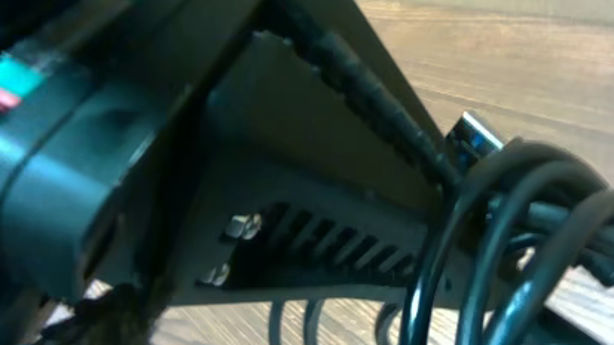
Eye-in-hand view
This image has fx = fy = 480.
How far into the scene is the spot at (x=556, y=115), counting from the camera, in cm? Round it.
48
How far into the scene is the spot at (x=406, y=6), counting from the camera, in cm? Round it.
73
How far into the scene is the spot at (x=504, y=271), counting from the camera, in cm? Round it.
10
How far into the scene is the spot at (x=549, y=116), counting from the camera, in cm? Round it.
48
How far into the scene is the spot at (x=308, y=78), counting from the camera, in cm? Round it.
7
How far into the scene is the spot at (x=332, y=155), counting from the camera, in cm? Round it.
7
